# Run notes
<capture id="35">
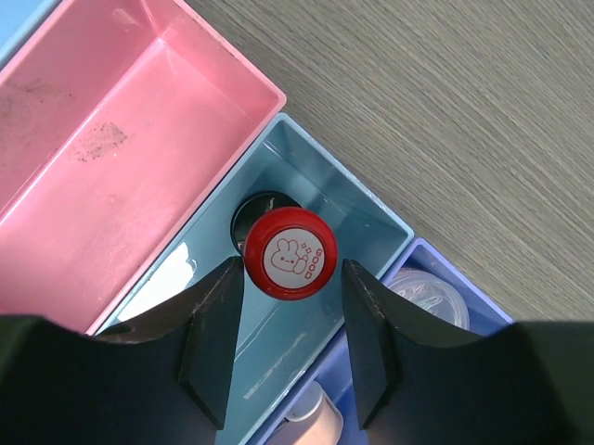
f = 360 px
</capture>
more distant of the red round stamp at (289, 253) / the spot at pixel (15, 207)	the spot at pixel (15, 207)
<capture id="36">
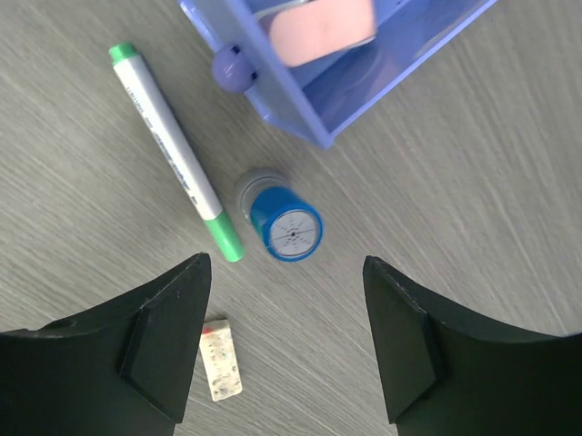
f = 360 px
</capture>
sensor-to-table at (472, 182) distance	26cm
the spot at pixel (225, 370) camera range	23cm
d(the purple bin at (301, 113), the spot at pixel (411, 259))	18cm
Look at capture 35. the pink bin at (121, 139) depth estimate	19cm
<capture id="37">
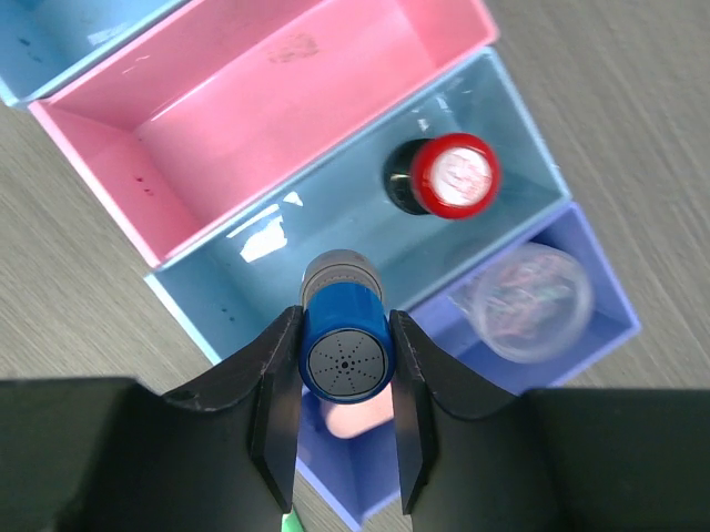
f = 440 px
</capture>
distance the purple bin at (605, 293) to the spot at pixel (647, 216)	11cm
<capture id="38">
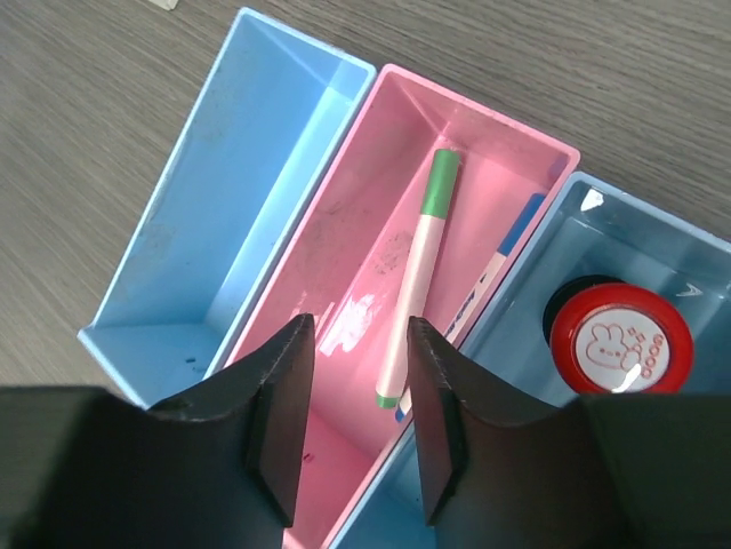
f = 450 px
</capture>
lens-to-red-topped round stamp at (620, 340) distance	12cm
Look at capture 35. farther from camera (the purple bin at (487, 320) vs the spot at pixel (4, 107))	the purple bin at (487, 320)
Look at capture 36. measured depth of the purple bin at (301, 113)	12cm
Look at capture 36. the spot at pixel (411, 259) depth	26cm
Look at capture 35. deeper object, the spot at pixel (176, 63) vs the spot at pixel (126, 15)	the spot at pixel (176, 63)
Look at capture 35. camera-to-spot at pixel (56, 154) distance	18cm
